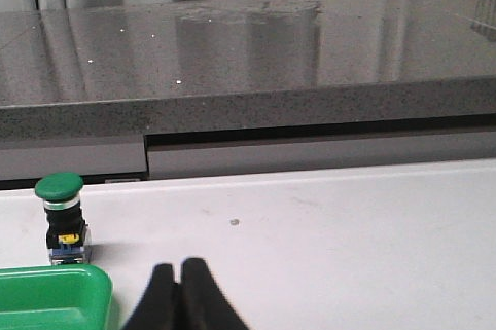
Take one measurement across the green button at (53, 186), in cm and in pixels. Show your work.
True span ≈ 3.7 cm
Endpoints: (35, 186), (81, 186)
Span in pixels = 81 − 35 = 46 px
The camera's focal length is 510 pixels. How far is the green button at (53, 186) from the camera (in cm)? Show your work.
Distance = focal length × true span / span in pixels = 510 × 3.7 / 46 = 41.0 cm
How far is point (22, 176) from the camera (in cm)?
56.8
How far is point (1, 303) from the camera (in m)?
0.384
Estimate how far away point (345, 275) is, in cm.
40.4
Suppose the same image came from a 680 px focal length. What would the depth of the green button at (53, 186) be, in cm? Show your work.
Distance = focal length × true span / span in pixels = 680 × 3.7 / 46 = 54.7 cm
